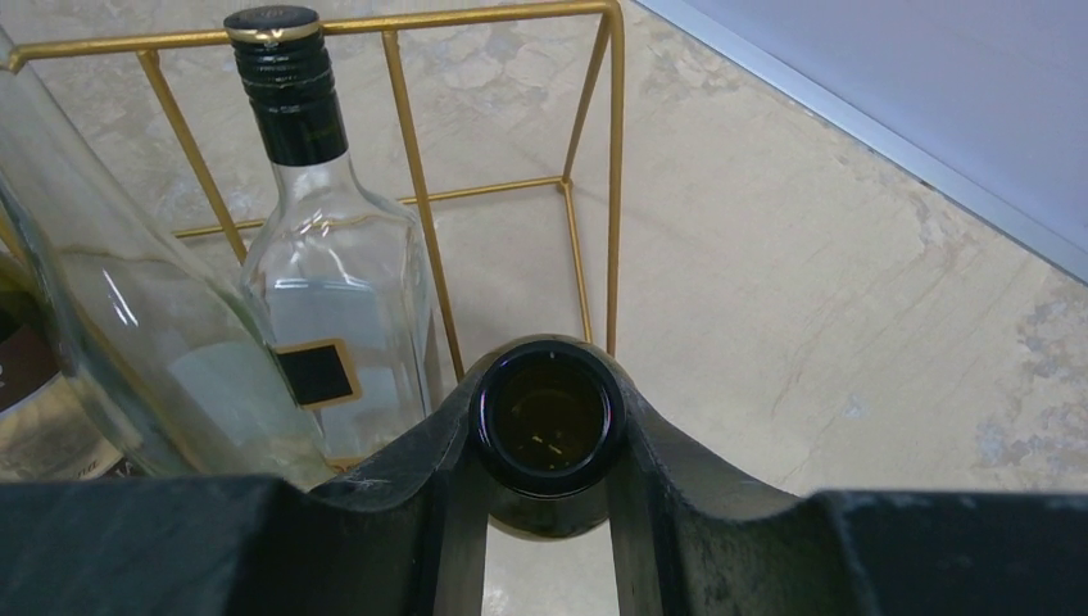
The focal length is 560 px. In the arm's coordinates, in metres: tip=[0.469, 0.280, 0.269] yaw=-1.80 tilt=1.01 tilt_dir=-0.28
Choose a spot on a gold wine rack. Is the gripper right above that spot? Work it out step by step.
Gold wine rack: pixel (145, 45)
Where the gripper would land: (547, 414)
Offset right in the image ≈ -0.136 m
Offset up in the image ≈ 0.125 m
Image right, in the arm's axes = (cos(yaw), sin(yaw)) = (cos(-1.80), sin(-1.80)) = (-0.227, -0.974)
Image up, in the arm's axes = (-sin(yaw), cos(yaw)) = (0.974, -0.227)
Move = offset right × image right + offset up × image up = -0.136 × (-0.227, -0.974) + 0.125 × (0.974, -0.227) = (0.153, 0.104) m
Target = tip + move = (0.469, 0.280) + (0.153, 0.104) = (0.622, 0.384) m
Distance to move = √(0.153² + 0.104²) = 0.185 m
Lined up (within 0.02 m)? 0.185 ≥ 0.02, so no
